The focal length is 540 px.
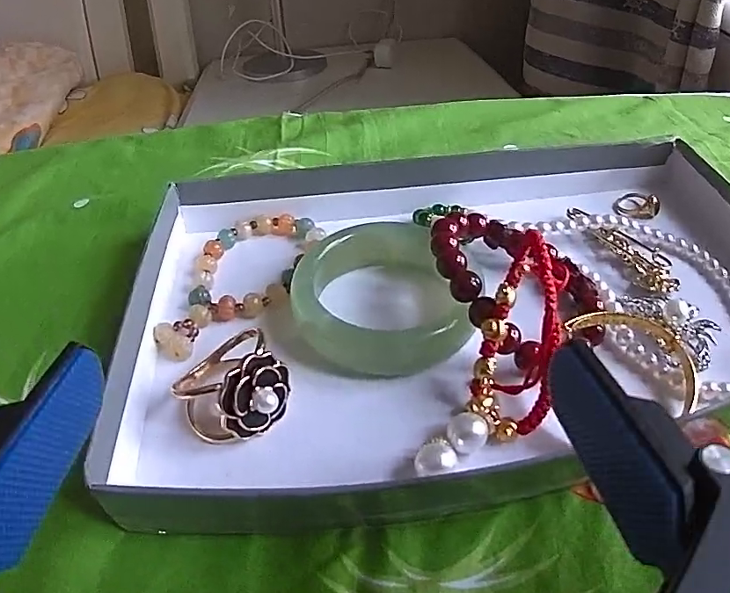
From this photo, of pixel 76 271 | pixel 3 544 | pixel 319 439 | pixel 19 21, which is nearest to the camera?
pixel 3 544

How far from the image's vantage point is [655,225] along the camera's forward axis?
26.5 centimetres

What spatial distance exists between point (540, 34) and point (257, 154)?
61.4 centimetres

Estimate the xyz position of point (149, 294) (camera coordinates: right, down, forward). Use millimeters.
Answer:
(-87, 1, 210)

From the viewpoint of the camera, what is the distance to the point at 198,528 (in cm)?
15.2

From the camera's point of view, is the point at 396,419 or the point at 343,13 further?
the point at 343,13

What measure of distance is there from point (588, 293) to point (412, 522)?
11.7 cm

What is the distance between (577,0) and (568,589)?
2.526 ft

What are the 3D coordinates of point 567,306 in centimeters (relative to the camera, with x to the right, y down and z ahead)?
(8.8, 0.7, 22.4)

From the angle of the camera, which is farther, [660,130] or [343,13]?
[343,13]

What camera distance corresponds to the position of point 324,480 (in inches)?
6.73

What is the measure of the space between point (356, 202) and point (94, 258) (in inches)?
5.57

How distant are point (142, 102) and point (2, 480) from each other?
2.857 ft

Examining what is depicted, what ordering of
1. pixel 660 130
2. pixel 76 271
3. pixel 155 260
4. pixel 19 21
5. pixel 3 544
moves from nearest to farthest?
pixel 3 544 → pixel 155 260 → pixel 76 271 → pixel 660 130 → pixel 19 21

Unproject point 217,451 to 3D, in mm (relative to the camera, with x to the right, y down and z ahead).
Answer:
(-49, 55, 178)

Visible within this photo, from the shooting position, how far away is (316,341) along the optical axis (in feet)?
0.659

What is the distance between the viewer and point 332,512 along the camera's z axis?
14.8cm

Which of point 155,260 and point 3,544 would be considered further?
point 155,260

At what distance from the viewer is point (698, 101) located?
1.302 ft

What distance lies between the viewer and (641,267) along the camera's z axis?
23.2 cm

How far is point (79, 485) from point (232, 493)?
0.073 m

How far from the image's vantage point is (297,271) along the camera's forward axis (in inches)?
8.63

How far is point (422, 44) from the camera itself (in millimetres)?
948
